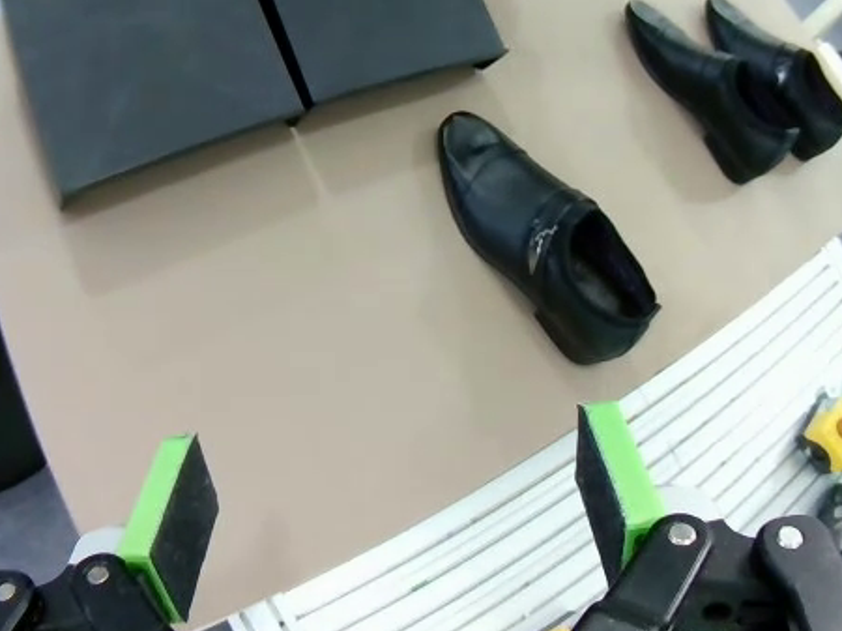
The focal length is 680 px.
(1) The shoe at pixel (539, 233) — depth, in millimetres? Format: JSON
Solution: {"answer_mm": 561}
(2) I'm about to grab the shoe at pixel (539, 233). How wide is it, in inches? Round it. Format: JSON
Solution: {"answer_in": 4}
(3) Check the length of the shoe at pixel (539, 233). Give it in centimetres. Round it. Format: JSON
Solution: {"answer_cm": 27}
